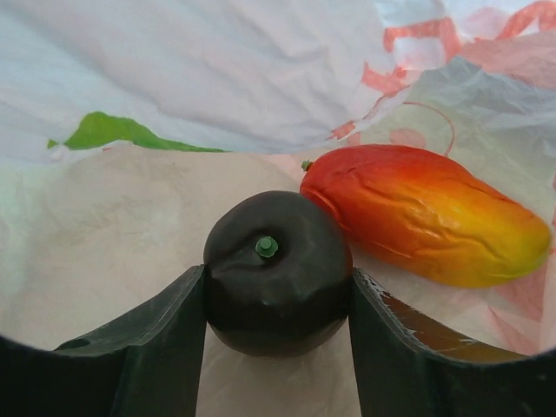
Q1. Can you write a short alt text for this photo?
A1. A black gripper holds a dark round fruit beside a mango-like fruit in a plastic bag.

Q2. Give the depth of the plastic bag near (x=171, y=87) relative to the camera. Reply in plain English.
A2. Somewhere near 0.273 m.

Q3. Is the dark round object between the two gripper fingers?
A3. Yes, it is between the two gripper fingers.

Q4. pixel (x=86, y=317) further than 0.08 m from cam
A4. Yes

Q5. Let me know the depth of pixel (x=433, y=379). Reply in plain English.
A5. About 0.061 m.

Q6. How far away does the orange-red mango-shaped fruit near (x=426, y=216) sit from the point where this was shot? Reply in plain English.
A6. Roughly 0.148 m.

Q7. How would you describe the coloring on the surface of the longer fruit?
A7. Red blending into orange and yellow

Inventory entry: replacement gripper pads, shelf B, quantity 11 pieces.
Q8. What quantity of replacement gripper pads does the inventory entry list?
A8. The entry lists 11 pieces.

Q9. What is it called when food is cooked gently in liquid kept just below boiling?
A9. Simmering

